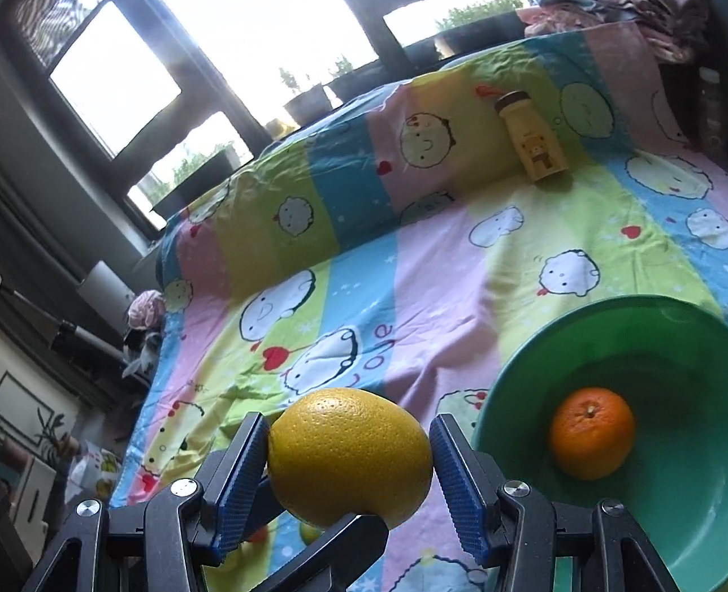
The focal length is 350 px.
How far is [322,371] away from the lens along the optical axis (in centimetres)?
38.8

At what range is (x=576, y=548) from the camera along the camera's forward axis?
5.7cm

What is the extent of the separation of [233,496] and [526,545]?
0.230ft

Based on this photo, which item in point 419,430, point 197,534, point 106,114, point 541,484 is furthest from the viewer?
point 106,114

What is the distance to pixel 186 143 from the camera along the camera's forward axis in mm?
1183

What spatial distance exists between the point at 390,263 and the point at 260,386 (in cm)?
24.7

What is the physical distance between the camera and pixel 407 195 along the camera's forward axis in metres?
0.572

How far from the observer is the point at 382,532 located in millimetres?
83

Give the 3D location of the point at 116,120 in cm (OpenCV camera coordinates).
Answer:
(-101.6, -77.4, 105.5)

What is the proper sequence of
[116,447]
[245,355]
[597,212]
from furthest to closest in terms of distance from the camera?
1. [116,447]
2. [245,355]
3. [597,212]

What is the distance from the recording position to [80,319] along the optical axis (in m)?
1.182

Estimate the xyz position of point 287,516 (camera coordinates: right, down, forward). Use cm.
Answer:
(-7.2, 21.1, 28.2)

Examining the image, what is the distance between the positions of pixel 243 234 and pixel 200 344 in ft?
0.763

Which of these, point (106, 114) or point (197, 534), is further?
point (106, 114)

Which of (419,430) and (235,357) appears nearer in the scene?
(419,430)

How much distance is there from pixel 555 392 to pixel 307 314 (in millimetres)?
364

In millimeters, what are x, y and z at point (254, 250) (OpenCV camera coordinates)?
(-216, -93, 668)

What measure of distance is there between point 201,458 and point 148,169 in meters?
1.275

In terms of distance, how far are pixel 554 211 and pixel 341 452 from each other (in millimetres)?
430

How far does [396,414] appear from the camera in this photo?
0.105m

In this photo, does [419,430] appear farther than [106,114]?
No

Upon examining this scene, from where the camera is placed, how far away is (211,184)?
1.294 m

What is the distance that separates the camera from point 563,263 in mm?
329
